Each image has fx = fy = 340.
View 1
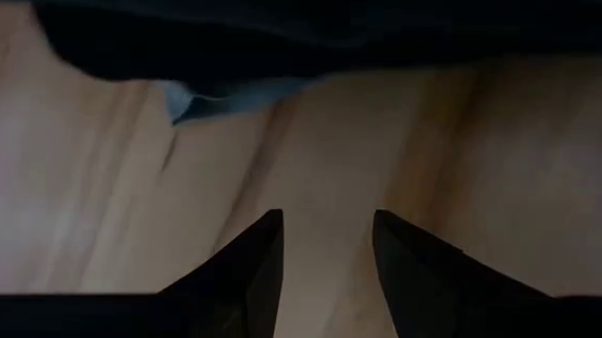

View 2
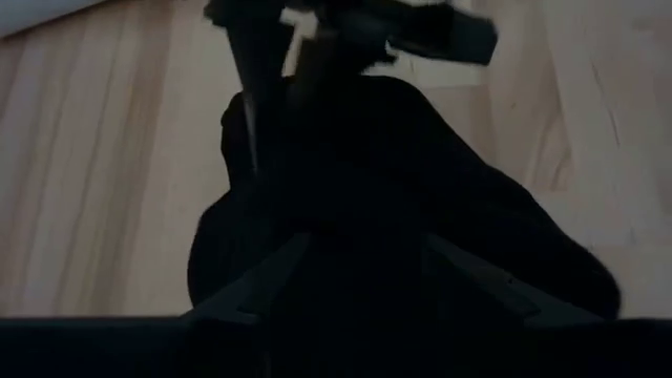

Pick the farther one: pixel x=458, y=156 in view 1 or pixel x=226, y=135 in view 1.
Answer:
Pixel x=226, y=135 in view 1
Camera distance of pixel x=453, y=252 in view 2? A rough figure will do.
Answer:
9 centimeters
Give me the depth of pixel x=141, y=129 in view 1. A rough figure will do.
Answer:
16 centimeters
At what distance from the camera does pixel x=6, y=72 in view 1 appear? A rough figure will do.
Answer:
18 centimeters
